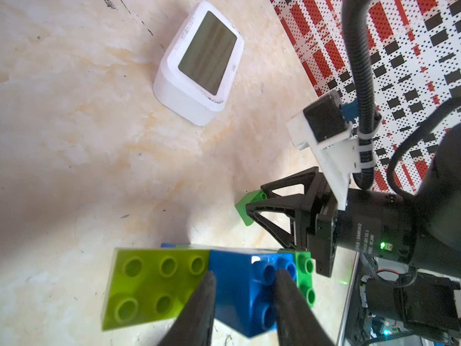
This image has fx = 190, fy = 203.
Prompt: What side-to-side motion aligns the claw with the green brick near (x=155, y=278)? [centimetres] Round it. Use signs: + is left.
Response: +4

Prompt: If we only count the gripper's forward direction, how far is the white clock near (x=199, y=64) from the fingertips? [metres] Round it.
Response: 0.18

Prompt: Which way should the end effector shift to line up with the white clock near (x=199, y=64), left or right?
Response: left

